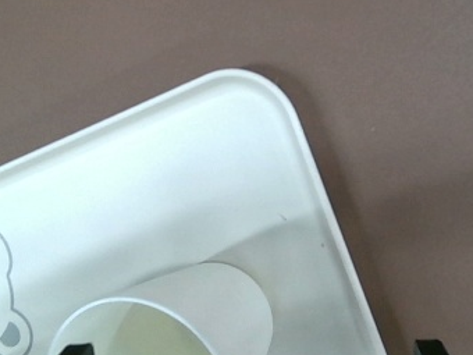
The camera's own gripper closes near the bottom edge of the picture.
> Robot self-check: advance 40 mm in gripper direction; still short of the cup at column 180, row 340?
Yes.
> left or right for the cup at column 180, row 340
Left.
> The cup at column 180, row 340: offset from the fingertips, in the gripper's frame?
Left 42 mm, down 42 mm, forward 93 mm.
